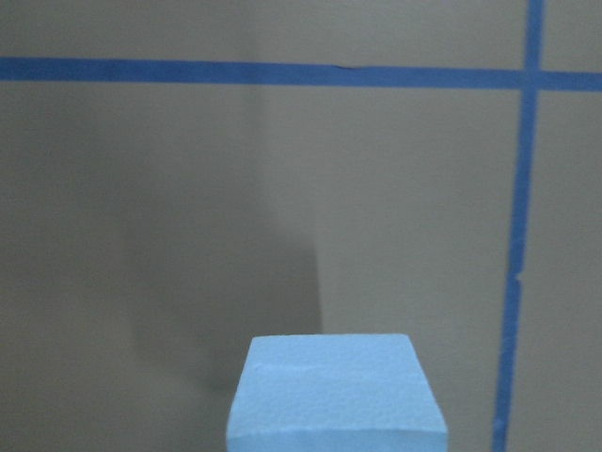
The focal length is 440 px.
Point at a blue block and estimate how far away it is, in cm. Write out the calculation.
Location: (318, 393)
Edges: (236, 393), (431, 393)
Size in pixels = 431 - 236 = 195 px
Physical size ≈ 5.9 cm
Distance from the camera = focal length · physical size / size in pixels = 440 · 5.9 / 195 = 13.3 cm
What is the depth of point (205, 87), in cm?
21.4
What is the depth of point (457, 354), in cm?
25.3
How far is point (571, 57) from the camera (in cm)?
23.9
